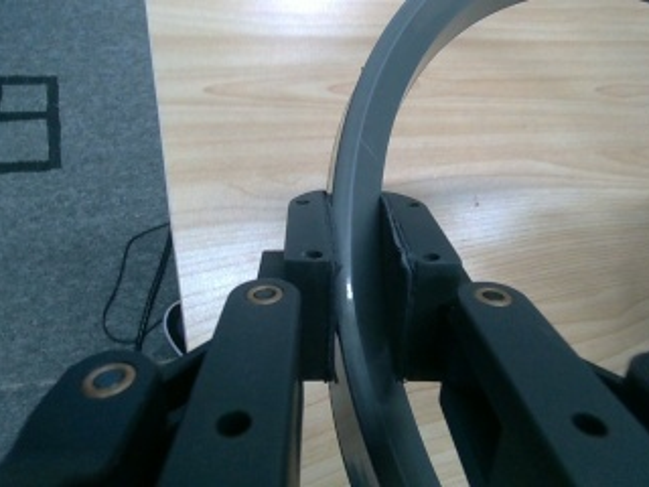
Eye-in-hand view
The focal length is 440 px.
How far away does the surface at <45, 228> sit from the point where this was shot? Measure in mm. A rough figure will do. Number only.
808
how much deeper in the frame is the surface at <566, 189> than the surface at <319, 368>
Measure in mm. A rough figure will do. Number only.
211
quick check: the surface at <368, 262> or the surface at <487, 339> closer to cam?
surface at <487, 339>
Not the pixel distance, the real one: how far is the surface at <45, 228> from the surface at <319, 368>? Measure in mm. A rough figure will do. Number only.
886
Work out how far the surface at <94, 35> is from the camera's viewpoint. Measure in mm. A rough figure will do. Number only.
956
